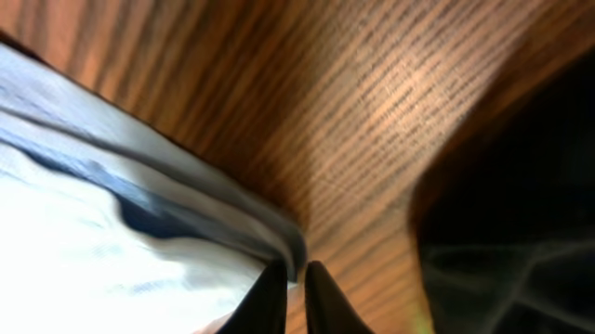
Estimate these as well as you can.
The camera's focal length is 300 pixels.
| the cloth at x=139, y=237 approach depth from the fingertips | 5 mm. |
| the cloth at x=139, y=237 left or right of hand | Left. |
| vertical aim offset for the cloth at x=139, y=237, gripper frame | Up 11 mm. |
